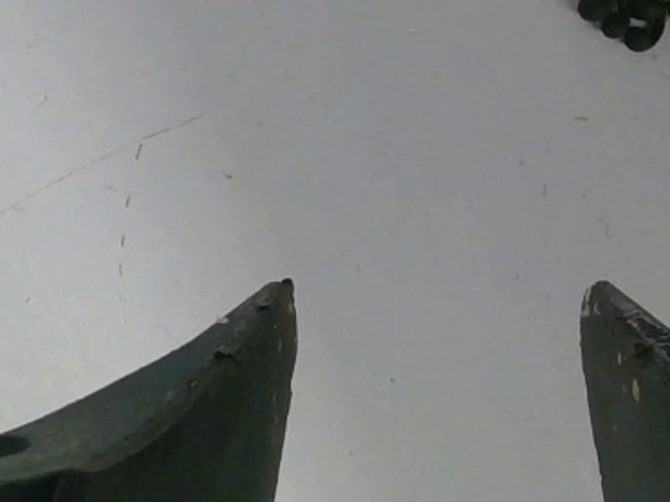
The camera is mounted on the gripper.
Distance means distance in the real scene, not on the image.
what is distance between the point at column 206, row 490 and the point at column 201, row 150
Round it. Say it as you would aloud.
twenty-three centimetres
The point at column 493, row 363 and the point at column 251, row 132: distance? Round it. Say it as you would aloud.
fifteen centimetres
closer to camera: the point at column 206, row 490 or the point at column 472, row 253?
the point at column 206, row 490
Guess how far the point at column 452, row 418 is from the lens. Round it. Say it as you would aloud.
thirty-six centimetres
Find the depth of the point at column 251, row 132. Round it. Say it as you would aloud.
thirty-two centimetres
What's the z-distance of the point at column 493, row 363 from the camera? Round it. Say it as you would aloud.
thirty-six centimetres
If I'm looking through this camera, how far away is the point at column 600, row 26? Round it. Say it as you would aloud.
thirty-four centimetres
